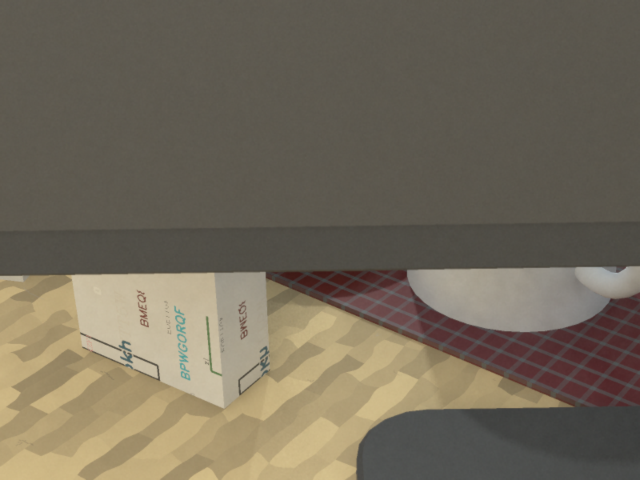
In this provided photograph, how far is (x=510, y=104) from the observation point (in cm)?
20.0

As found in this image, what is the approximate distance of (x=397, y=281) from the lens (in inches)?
17.21

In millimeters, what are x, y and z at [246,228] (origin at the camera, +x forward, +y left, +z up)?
(214, 16, 2)

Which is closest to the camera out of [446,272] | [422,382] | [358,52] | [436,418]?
[358,52]

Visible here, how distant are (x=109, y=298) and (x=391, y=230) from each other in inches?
7.40

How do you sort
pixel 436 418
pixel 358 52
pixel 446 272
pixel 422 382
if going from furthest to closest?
1. pixel 446 272
2. pixel 422 382
3. pixel 436 418
4. pixel 358 52

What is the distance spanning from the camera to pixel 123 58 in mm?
195

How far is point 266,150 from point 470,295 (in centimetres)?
21.2

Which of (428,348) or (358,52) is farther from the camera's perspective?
(428,348)

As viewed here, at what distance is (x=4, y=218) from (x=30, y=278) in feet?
0.808

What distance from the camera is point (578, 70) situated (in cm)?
19.7

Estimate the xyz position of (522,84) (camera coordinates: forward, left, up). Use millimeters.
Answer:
(198, -40, 31)

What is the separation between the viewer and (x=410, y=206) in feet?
0.692

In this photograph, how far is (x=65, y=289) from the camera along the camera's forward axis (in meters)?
0.440

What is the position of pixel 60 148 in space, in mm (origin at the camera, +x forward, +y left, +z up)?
(204, 53, 19)

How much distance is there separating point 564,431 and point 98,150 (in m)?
0.200

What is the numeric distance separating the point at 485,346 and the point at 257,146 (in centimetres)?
21.2

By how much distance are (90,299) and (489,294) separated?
15.6 centimetres

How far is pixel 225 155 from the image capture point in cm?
20.5

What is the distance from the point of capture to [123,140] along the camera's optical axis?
20.3cm

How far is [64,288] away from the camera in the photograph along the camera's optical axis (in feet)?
1.446

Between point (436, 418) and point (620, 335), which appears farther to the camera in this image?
point (620, 335)

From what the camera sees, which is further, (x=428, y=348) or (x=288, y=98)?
(x=428, y=348)
